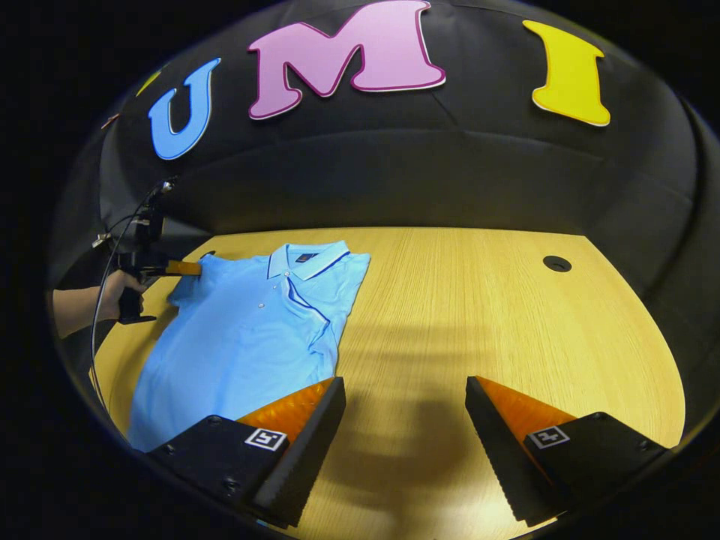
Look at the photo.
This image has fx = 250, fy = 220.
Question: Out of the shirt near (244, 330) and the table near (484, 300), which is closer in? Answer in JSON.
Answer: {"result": "table"}

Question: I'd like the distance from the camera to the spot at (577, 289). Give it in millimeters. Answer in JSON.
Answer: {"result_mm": 229}

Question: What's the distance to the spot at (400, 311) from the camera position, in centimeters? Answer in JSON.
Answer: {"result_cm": 27.7}

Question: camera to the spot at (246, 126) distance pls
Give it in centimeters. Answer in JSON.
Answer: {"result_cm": 36.6}

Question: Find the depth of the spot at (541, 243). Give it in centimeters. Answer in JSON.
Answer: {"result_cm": 34.6}

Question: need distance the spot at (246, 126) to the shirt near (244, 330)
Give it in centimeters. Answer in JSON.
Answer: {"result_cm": 43.2}

